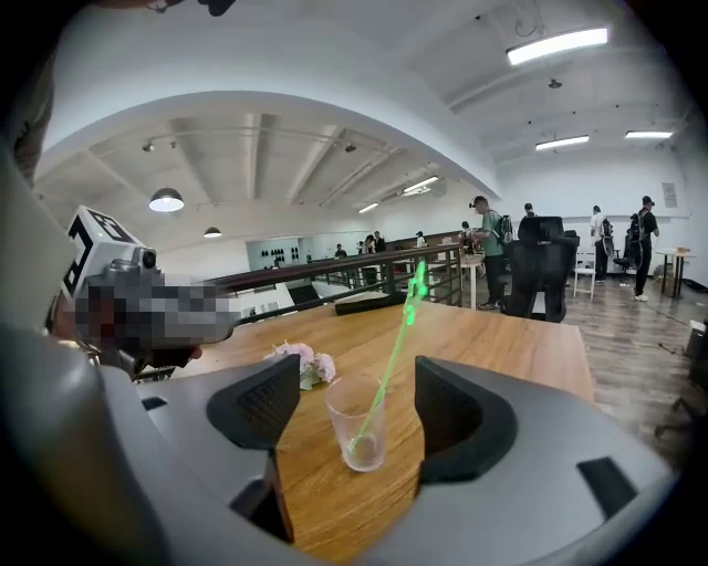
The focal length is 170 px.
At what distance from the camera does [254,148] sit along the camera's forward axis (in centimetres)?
264.3

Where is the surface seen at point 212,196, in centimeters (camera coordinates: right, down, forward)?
(-461.3, -273.0, 411.7)

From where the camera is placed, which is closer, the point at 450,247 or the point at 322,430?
the point at 322,430

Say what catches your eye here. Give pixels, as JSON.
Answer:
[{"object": "cup", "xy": [358, 425]}]

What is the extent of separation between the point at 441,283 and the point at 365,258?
1116 millimetres

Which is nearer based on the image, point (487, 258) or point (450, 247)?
point (450, 247)

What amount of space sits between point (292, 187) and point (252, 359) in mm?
6051

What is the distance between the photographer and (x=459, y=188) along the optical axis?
425.1 cm

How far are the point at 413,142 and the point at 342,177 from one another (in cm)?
373.1

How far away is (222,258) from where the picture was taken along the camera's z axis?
525.2cm

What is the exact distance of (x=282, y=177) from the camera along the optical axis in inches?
169.81

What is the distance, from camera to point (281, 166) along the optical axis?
3733 millimetres

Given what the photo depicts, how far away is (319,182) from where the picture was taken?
4.771m

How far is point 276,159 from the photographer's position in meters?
3.374

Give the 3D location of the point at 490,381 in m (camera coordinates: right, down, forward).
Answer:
(0.047, 0.036, 0.043)

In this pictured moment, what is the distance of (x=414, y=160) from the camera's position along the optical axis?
360.8 centimetres

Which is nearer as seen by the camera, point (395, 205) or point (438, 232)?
point (438, 232)

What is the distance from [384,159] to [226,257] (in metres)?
6.155
